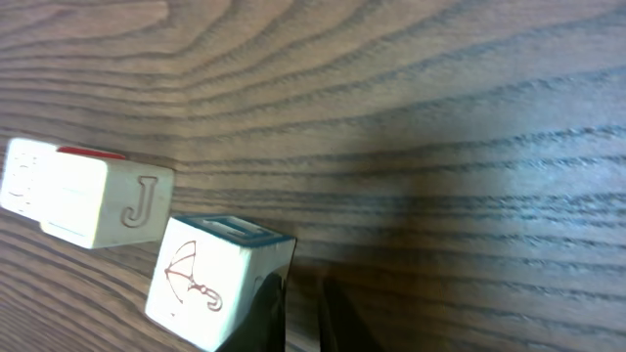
What's the distance from my viewpoint to the surface at <243, 224>? Roughly is fine. Write numbers in words. -> four inches
What distance is there between the umbrella @ <182, 266> and the surface at <374, 238>? Roughly is fine. Write numbers in words. -> two inches
How far is the surface at <449, 22> to the surface at <243, 224>? Roughly is fine. Write numbers in words. -> four inches
What is the depth value of the umbrella @ <182, 266>? Roughly is fine. Write numbers in words. -> three inches
